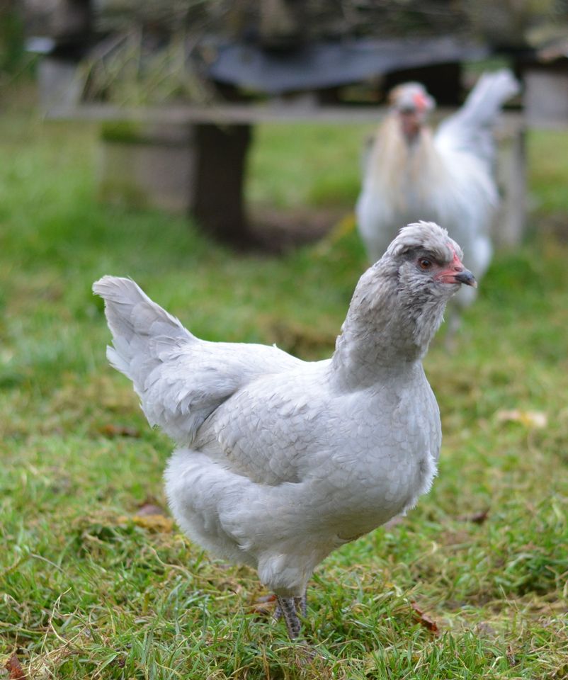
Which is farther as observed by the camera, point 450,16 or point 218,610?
point 450,16

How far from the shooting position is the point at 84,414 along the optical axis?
4316 millimetres

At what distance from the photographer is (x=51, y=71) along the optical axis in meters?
7.23

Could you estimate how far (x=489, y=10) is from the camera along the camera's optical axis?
20.0ft

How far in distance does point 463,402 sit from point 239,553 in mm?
2219

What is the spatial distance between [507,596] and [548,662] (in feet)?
1.77

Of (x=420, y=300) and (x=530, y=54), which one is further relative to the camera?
(x=530, y=54)

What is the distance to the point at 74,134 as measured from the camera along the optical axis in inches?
455

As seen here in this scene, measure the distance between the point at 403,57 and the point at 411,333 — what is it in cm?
458

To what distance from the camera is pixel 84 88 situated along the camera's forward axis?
23.6ft

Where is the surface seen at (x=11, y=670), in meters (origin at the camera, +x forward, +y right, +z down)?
(2.50, -0.76, 0.92)

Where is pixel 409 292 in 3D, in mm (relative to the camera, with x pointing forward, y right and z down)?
(2324, 326, -124)

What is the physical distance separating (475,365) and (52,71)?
430 centimetres

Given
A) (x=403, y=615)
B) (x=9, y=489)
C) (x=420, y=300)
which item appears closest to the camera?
(x=420, y=300)

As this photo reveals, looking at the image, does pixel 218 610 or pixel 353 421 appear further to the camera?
pixel 218 610

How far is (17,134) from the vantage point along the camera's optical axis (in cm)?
1056

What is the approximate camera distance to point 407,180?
17.8 feet

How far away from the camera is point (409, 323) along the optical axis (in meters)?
2.34

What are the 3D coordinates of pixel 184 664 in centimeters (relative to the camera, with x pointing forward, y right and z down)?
(251, -28, 91)

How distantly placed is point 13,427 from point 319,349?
1.88 meters

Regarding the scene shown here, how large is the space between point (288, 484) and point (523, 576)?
3.65 feet

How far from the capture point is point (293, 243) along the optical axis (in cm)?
773

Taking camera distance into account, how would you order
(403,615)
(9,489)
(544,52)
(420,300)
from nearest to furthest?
(420,300) → (403,615) → (9,489) → (544,52)
